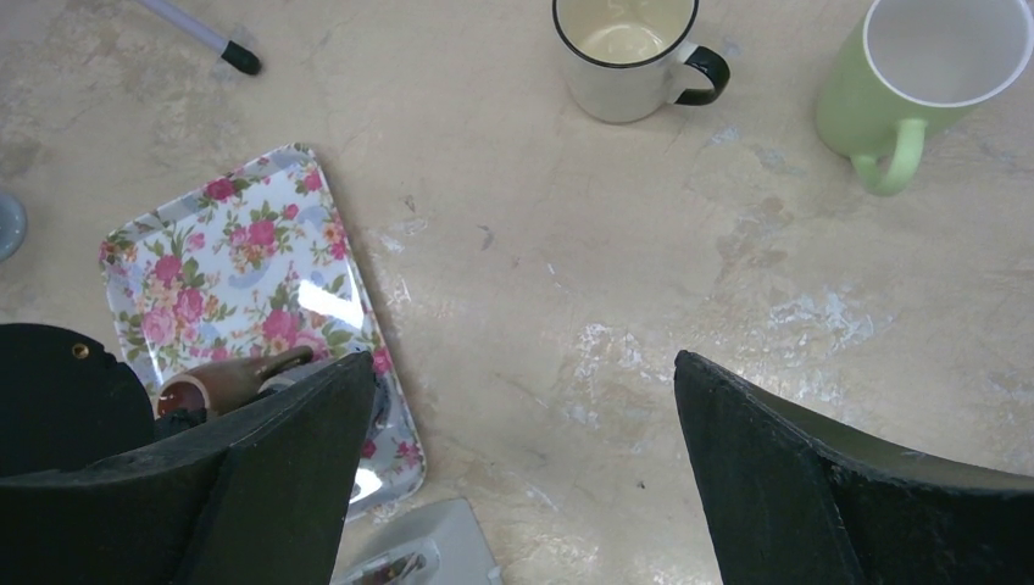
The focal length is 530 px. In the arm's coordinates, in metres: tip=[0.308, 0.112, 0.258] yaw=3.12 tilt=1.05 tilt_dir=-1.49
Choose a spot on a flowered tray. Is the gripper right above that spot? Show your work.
Flowered tray: at (231, 271)
Going straight down, the gripper lands at: (580, 412)
Error right in the picture ≈ -0.286 m
Error up in the picture ≈ 0.115 m
Picture right, in the arm's axes = (cos(yaw), sin(yaw)) = (cos(3.12), sin(3.12)) = (-1.000, 0.022)
Picture up, in the arm's axes = (-sin(yaw), cos(yaw)) = (-0.022, -1.000)
Move = error right * picture right + error up * picture up = -0.286 * (-1.000, 0.022) + 0.115 * (-0.022, -1.000) = (0.283, -0.121) m
Target = tip + move = (0.308, 0.112) + (0.283, -0.121) = (0.591, -0.009) m
Distance to move = sqrt(0.283^2 + (-0.121)^2) = 0.308 m
Lined up (within 0.02 m)? 0.308 >= 0.02, so no
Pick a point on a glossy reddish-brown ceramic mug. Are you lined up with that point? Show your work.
Glossy reddish-brown ceramic mug: at (221, 384)
Going straight down, the gripper lands at: (580, 412)
Error right in the picture ≈ -0.224 m
Error up in the picture ≈ 0.016 m
Picture right, in the arm's axes = (cos(yaw), sin(yaw)) = (cos(3.12), sin(3.12)) = (-1.000, 0.022)
Picture up, in the arm's axes = (-sin(yaw), cos(yaw)) = (-0.022, -1.000)
Move = error right * picture right + error up * picture up = -0.224 * (-1.000, 0.022) + 0.016 * (-0.022, -1.000) = (0.224, -0.021) m
Target = tip + move = (0.308, 0.112) + (0.224, -0.021) = (0.532, 0.091) m
Distance to move = sqrt(0.224^2 + (-0.021)^2) = 0.225 m
Lined up (within 0.02 m)? 0.225 >= 0.02, so no
